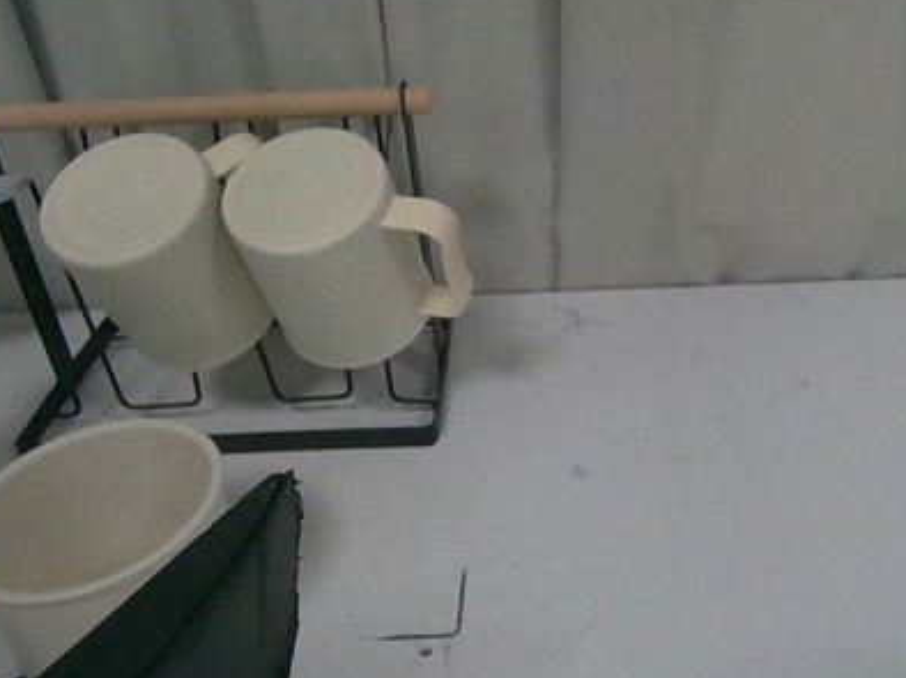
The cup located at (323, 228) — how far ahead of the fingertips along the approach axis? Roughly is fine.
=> Looks like 0.28 m.
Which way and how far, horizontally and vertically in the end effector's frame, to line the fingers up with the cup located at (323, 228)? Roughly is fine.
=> Move 0.11 m to the left and 0.11 m down.
